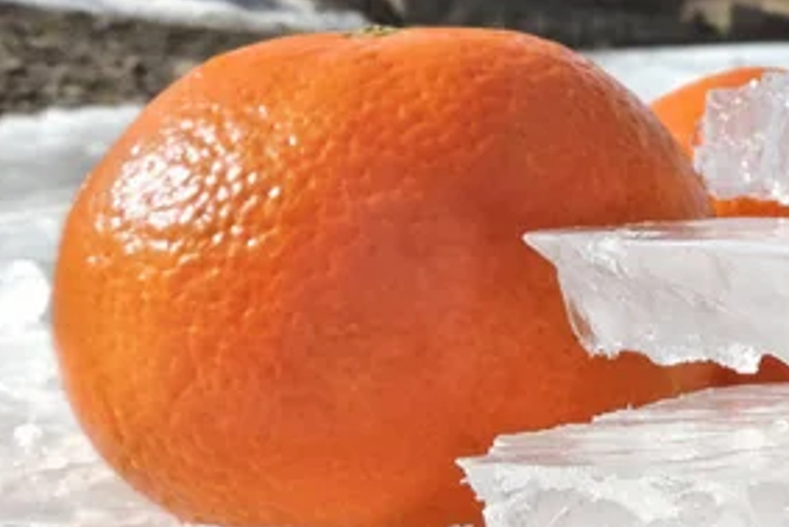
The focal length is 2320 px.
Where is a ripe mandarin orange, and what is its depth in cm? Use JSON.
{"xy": [349, 274], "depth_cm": 23.3}
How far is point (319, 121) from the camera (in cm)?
23.7
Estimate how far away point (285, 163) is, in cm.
23.5
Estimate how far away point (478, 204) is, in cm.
23.7
